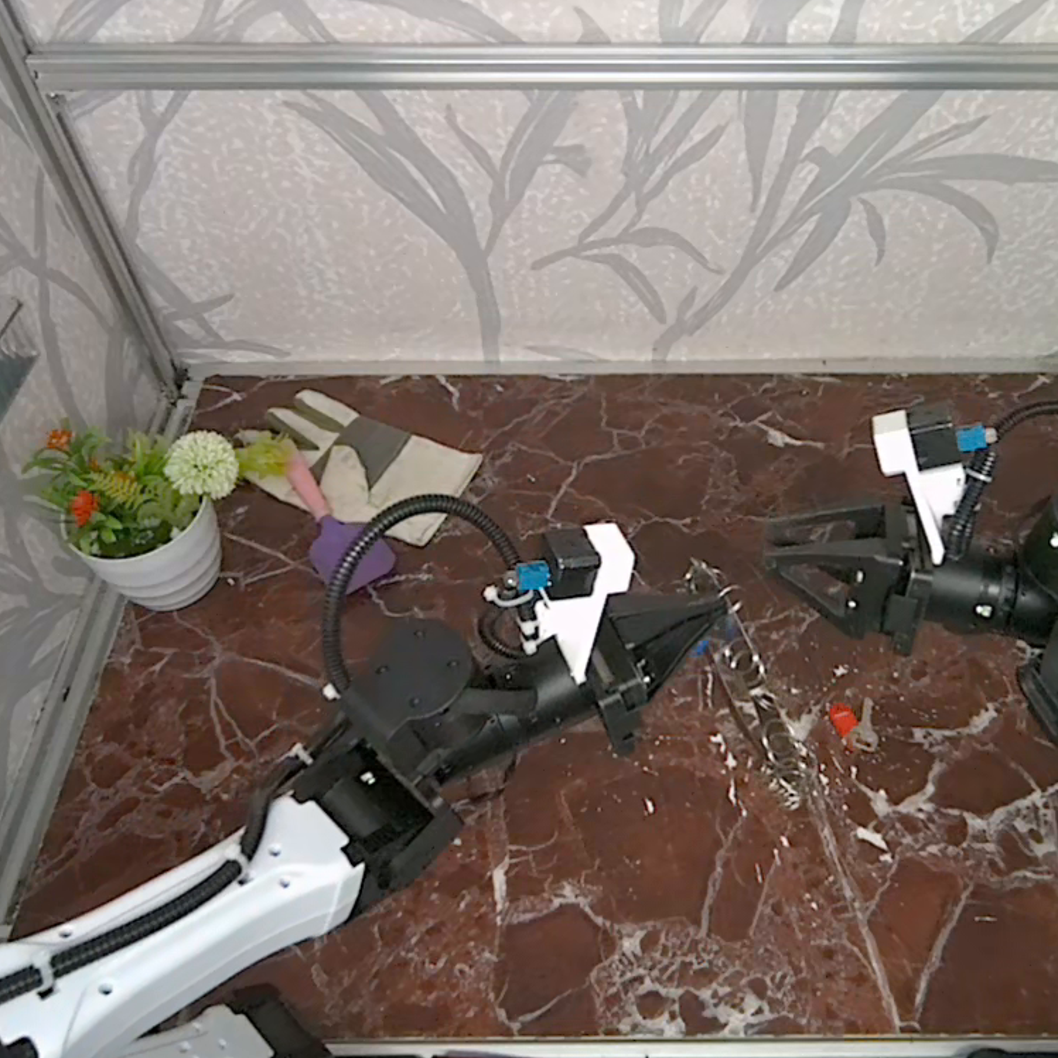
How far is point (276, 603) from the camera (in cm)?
104.8
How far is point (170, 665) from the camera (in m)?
0.99
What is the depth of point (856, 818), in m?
0.90
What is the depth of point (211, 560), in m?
1.01
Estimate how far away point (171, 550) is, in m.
0.94
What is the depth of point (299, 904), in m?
0.54
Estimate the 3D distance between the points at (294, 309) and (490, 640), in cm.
72.9
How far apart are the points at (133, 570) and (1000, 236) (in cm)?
96.1
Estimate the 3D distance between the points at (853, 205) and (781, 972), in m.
0.76
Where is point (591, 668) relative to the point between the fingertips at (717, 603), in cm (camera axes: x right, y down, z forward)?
-7.9, 3.0, -5.6
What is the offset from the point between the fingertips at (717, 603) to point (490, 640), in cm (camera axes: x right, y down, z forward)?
-14.0, 1.6, -4.4
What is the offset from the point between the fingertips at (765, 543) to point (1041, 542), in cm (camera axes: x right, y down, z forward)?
14.8, -0.7, -8.3
